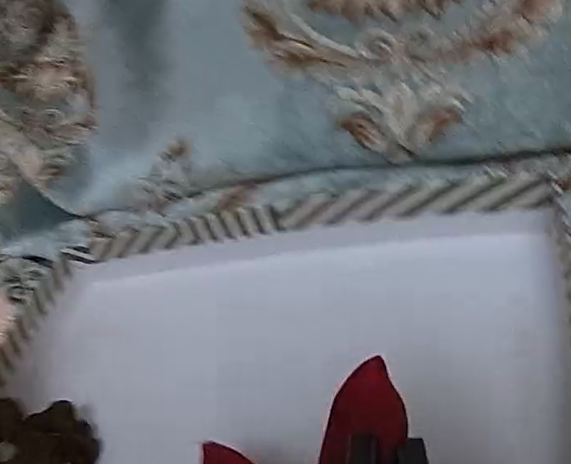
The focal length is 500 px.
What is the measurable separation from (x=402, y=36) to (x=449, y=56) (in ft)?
0.10

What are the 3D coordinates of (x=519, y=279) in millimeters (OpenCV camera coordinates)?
(108, 20, 214)

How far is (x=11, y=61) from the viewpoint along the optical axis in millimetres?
391

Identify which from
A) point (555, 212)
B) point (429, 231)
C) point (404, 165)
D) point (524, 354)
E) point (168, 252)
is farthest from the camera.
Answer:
point (168, 252)

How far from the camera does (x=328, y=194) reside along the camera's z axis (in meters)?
0.27

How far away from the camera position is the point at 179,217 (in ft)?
1.04

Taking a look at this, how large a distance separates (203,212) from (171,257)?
0.04 meters

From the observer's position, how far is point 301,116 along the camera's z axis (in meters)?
0.31

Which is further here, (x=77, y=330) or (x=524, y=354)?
(x=77, y=330)

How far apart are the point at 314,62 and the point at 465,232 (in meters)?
0.14

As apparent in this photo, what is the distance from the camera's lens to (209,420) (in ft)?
0.73

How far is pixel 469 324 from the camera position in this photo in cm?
20.7

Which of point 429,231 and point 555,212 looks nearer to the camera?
point 555,212

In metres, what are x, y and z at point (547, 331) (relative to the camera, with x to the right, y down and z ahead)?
(0.111, 0.040, 0.188)

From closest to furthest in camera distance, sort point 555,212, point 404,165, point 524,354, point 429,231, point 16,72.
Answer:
point 524,354, point 555,212, point 429,231, point 404,165, point 16,72

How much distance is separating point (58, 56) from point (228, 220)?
0.857 ft

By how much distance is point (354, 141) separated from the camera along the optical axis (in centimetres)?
29.4

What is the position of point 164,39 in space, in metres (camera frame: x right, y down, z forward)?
(-0.091, -0.140, 0.339)

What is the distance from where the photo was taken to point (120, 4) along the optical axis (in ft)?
1.08

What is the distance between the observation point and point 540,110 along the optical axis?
0.810 ft

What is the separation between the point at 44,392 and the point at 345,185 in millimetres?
229

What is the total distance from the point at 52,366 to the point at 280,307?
0.554 ft

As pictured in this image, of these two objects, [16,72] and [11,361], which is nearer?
[11,361]
